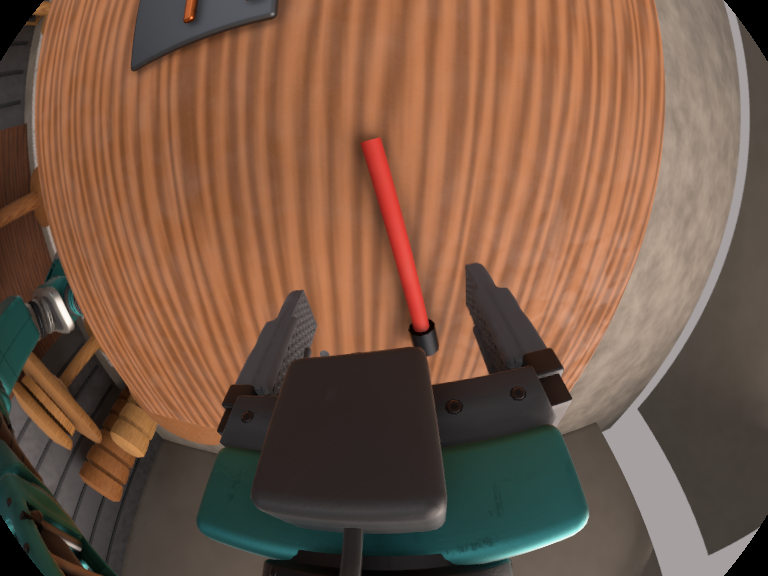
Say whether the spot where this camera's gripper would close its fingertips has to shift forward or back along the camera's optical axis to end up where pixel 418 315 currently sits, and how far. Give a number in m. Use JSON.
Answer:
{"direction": "forward", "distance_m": 0.092}

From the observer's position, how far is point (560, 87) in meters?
0.158

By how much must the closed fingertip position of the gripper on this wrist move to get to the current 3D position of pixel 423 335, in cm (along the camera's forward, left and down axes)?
(9.8, -3.7, 4.1)

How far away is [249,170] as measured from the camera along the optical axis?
19.1cm

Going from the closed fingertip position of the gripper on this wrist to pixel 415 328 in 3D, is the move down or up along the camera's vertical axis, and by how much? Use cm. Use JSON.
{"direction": "down", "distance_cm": 3.5}

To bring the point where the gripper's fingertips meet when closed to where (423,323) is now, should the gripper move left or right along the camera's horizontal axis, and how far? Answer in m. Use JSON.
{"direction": "right", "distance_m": 0.037}

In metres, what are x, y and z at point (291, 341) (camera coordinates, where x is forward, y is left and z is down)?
(0.126, 0.046, 0.027)

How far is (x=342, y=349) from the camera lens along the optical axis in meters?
0.296

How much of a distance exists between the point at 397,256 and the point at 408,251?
10 millimetres

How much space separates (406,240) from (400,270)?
0.027 meters

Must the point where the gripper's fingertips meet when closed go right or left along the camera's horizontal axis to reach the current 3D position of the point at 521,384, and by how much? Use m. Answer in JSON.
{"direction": "right", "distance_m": 0.036}

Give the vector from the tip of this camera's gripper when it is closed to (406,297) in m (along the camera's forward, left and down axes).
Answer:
(0.086, -0.019, 0.003)

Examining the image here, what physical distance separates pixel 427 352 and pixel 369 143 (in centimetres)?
20.2

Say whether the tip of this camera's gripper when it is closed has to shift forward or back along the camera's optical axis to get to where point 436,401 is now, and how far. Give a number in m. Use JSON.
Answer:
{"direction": "back", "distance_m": 0.093}

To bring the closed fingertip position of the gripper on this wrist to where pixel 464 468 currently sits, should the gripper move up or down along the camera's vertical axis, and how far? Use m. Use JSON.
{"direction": "down", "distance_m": 0.034}

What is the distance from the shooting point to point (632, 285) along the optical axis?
1.289 meters

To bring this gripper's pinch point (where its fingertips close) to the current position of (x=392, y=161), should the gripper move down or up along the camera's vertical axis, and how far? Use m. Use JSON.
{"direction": "up", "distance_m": 0.106}

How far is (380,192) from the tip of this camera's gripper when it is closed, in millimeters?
86

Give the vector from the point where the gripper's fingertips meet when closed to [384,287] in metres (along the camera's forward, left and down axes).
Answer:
(0.099, 0.001, -0.006)

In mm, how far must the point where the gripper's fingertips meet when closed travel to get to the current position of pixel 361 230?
90
